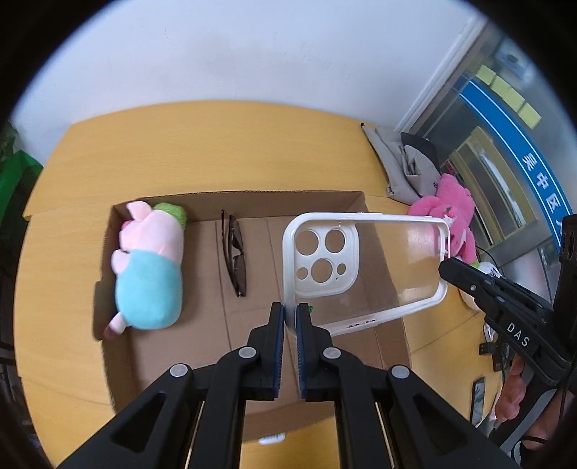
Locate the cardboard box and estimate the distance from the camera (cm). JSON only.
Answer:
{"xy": [324, 202], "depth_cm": 39.4}

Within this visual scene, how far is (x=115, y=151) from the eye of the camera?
372mm

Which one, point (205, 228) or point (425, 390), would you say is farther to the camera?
point (205, 228)

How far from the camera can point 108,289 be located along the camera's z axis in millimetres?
222

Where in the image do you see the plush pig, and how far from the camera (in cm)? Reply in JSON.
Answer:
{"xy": [149, 270], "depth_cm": 22.8}

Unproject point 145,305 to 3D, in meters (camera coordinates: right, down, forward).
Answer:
(-0.171, 0.066, 0.216)

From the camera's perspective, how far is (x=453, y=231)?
0.43 meters

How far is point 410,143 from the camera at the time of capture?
67.4 cm

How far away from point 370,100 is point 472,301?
736 millimetres

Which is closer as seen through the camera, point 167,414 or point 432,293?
point 167,414

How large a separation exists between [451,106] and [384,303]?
1.01m

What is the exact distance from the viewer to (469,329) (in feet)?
1.49

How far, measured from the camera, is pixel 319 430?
0.27m

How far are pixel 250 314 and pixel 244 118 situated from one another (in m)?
0.51

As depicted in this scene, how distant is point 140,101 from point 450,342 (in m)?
1.10

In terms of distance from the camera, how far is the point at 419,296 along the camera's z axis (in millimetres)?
179

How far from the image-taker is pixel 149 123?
43.5cm

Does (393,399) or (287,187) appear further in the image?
(287,187)

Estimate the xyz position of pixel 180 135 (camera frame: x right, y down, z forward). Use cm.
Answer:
(-26.9, -27.8, 44.3)
